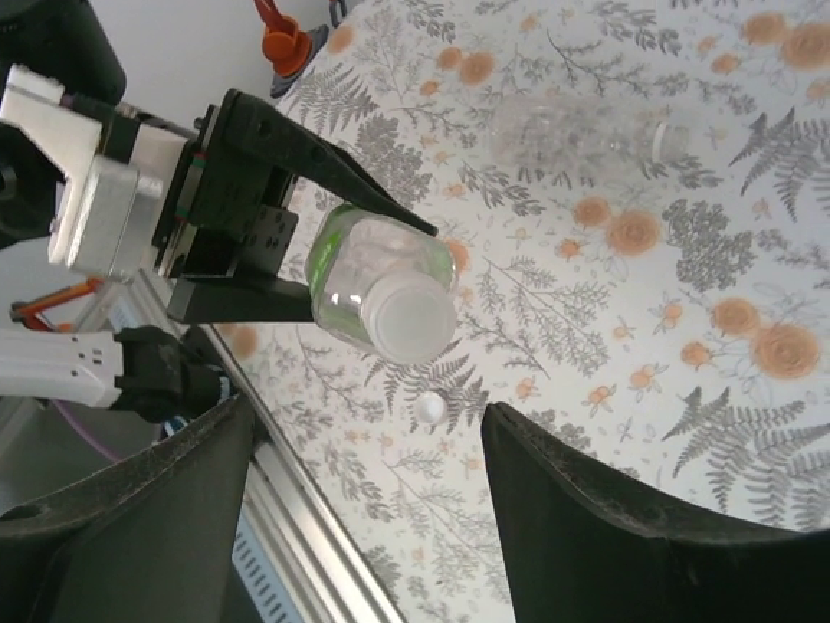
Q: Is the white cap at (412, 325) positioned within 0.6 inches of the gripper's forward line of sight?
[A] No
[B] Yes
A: A
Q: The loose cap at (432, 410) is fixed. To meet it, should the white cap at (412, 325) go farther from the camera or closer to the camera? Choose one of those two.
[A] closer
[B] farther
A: B
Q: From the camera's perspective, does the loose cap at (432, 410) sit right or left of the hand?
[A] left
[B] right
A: B
